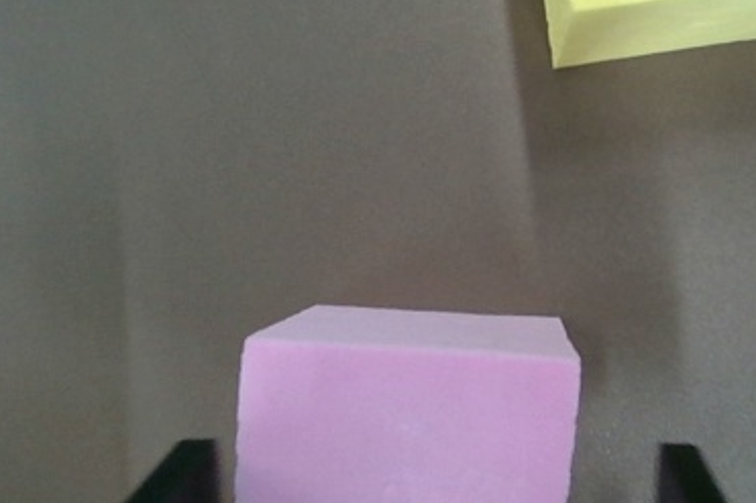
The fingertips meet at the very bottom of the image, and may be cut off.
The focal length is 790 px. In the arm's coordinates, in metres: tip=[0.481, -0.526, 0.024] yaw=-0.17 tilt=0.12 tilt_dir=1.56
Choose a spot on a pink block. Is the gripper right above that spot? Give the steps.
Pink block: pixel (406, 434)
Spot straight below the gripper: (437, 492)
Error right in the picture ≈ -0.003 m
Error up in the picture ≈ 0.020 m
Picture right, in the arm's axes = (cos(yaw), sin(yaw)) = (cos(-0.17), sin(-0.17)) = (0.986, -0.169)
Picture up, in the arm's axes = (-sin(yaw), cos(yaw)) = (0.169, 0.986)
Move = error right × picture right + error up × picture up = -0.003 × (0.986, -0.169) + 0.020 × (0.169, 0.986) = (0.000, 0.020) m
New position = tip + move = (0.481, -0.526) + (0.000, 0.020) = (0.481, -0.506) m
Length of the move = √(0.000² + 0.020²) = 0.02000 m
Lined up (within 0.02 m)? 0.02000 ≥ 0.02, so no
